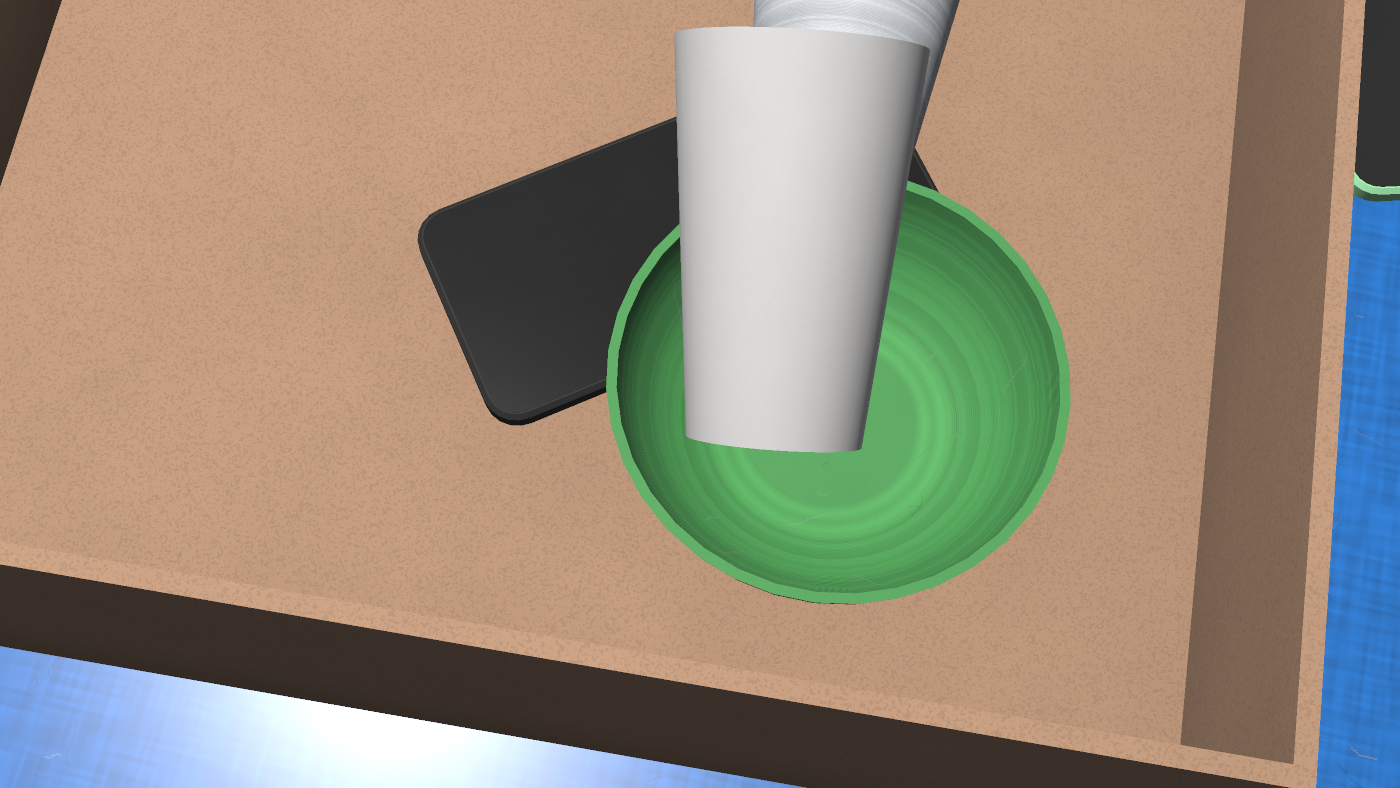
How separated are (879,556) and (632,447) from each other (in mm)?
80

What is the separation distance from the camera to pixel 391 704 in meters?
0.545

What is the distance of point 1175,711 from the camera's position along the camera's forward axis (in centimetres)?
56.1

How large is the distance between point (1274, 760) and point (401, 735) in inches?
9.72

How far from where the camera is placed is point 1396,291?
61.0 centimetres

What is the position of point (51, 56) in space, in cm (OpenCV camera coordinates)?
(-21.4, -11.1, 63.4)

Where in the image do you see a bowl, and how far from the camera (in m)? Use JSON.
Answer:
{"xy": [924, 438], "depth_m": 0.582}

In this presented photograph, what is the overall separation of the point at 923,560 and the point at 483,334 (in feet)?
0.498

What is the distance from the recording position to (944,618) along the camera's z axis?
0.570 metres

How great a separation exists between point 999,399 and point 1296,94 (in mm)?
121

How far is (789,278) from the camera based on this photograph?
500 mm

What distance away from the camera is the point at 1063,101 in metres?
0.630

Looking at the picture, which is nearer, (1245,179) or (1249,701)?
(1249,701)

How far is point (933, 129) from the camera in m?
0.626

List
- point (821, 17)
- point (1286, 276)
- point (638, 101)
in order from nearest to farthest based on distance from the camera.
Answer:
point (1286, 276) < point (821, 17) < point (638, 101)

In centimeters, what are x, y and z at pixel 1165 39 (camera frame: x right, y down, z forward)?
(15.4, -11.8, 63.8)

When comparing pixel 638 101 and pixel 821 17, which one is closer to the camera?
pixel 821 17

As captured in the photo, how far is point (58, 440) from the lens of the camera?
23.14 inches
